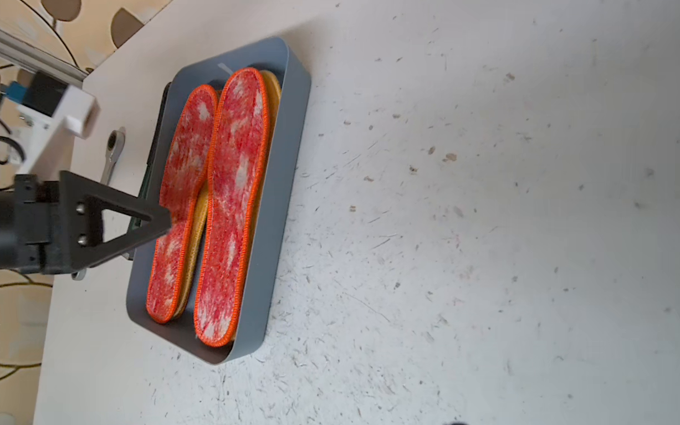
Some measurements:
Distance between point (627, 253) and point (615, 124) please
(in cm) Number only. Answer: 6.3
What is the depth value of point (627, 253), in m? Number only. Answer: 0.208
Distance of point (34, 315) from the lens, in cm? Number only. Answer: 59.9
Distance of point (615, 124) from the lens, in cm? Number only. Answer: 22.4
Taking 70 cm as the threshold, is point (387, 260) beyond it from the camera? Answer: No
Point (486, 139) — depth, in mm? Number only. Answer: 256
